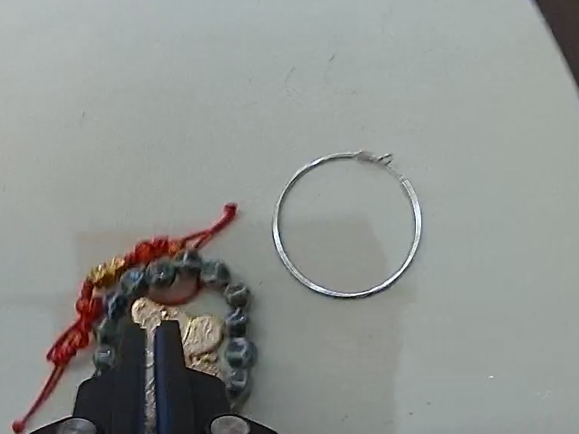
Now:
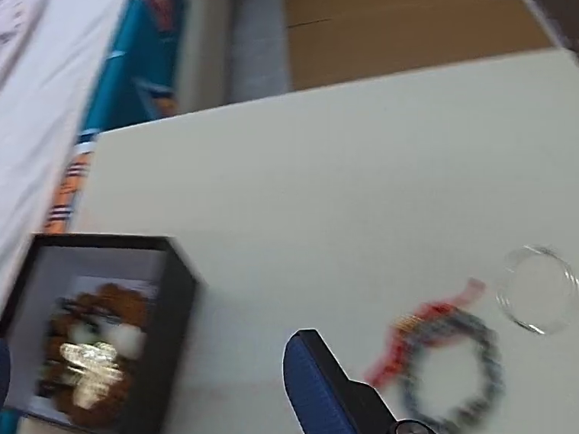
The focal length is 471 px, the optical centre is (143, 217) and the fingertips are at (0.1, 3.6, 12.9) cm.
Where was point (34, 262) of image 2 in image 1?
out of view
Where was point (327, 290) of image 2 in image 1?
[41, 218]
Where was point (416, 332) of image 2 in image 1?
[119, 287]
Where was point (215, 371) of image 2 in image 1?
out of view
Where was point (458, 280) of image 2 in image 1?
[217, 204]
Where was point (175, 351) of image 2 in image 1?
out of view
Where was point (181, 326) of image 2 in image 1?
out of view
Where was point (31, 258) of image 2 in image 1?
out of view
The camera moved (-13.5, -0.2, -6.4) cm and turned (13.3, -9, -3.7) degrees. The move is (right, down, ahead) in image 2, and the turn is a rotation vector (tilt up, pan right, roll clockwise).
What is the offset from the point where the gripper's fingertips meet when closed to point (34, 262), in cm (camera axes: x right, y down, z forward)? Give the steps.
In image 1: out of view, so can't triangulate
Depth by eye: about 31.2 cm
Right of the camera: about -7.4 cm
Down from the camera: about 3.0 cm
From the fingertips = (right, down, depth) - fingertips = (-7.4, 3.0, 31.2) - (0.1, 3.6, 12.9) = (-7.5, -0.6, 18.3) cm
Would the fingertips close on that exact spot? no
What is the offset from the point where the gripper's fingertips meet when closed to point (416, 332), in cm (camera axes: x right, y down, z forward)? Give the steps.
In image 1: (119, 287)
Lens distortion: too large to triangulate
Depth by eye: about 22.2 cm
Right of the camera: about 15.0 cm
Down from the camera: about 6.3 cm
From the fingertips = (right, down, depth) - fingertips = (15.0, 6.3, 22.2) - (0.1, 3.6, 12.9) = (14.9, 2.7, 9.3) cm
Would the fingertips close on that exact spot? no
